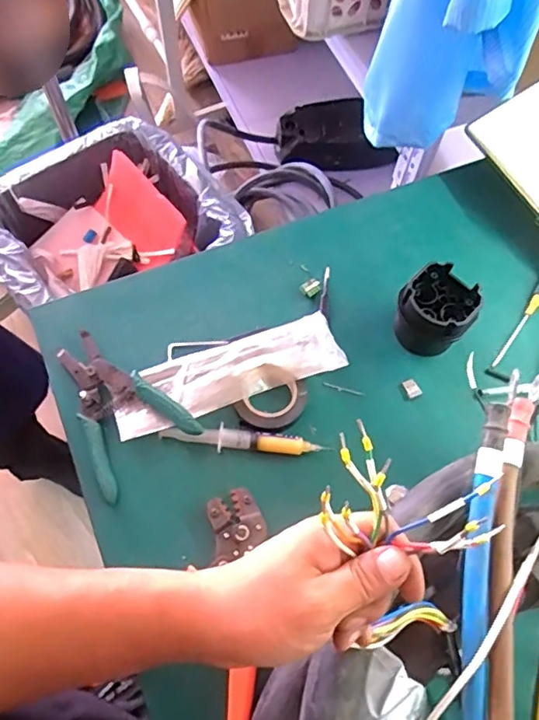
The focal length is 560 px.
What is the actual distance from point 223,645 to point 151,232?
2.993 ft

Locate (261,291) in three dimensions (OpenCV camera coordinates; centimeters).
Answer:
(-0.9, -7.4, 60.9)

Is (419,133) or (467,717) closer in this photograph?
(467,717)

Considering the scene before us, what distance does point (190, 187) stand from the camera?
1.101m

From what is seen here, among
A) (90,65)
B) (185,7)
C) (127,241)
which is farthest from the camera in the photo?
(90,65)

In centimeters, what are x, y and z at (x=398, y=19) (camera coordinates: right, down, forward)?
(13.5, -35.7, 58.9)

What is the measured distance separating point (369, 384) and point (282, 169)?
3.875ft

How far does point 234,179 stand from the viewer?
5.693 ft

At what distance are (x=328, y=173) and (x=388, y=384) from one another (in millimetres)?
1254

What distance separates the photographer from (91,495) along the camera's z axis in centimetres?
50.8

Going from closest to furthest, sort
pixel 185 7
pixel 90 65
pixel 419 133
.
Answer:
pixel 419 133 < pixel 185 7 < pixel 90 65

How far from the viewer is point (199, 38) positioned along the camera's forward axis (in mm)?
1912

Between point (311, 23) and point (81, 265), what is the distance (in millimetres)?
613

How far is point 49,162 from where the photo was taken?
110.2 centimetres

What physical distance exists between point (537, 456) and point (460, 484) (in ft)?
0.263

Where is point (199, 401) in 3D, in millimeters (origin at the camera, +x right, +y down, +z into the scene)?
(-67, 40, 533)

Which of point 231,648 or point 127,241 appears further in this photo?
point 127,241

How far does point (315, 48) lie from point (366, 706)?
5.575ft

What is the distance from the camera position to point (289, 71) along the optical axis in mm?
1683

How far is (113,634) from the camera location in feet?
0.936

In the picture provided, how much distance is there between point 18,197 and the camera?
3.639ft

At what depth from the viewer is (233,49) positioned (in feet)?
6.297
